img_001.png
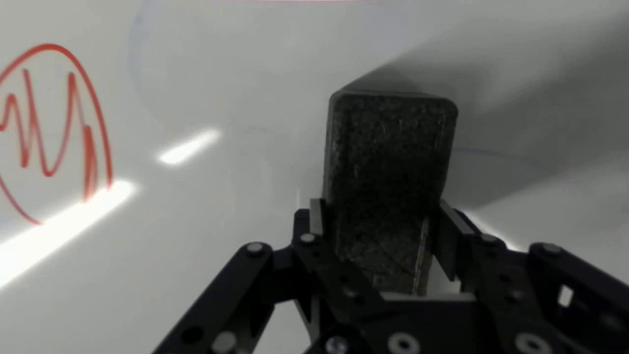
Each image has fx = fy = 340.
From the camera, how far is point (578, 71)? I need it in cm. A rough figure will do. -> about 15 cm
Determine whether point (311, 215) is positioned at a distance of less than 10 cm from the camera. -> no
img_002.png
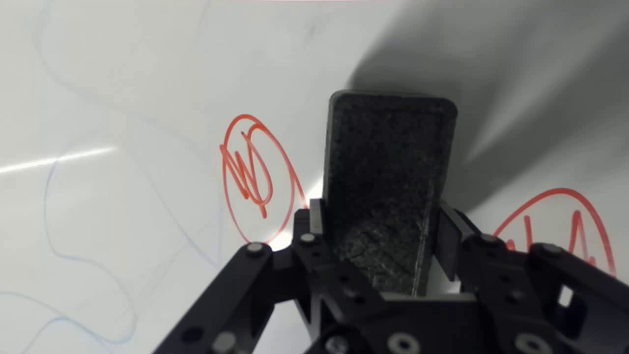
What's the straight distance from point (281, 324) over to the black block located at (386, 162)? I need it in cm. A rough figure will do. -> about 14 cm
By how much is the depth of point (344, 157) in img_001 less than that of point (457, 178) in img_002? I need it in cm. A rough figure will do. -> 3 cm
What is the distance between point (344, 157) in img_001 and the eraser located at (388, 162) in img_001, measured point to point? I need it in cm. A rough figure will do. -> about 2 cm
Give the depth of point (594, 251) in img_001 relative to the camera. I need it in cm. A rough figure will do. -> about 18 cm
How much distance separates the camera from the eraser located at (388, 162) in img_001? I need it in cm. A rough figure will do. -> about 14 cm
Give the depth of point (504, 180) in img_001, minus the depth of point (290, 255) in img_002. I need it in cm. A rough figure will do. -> 4 cm
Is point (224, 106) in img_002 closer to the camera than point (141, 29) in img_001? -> no
